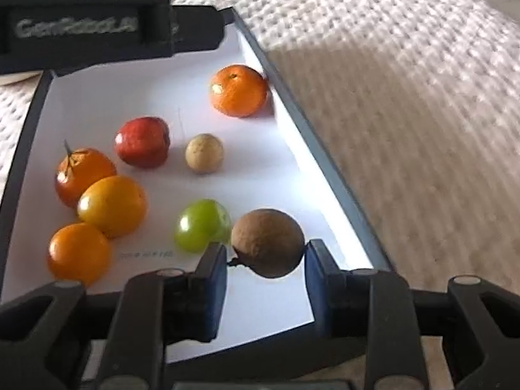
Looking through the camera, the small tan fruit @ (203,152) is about 0.275 m away.
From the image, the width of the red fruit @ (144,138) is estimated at 0.034 m.
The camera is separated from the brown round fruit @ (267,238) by 0.134 m.
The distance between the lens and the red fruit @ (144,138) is 0.281 m.
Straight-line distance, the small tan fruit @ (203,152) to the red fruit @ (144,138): 0.039 m.
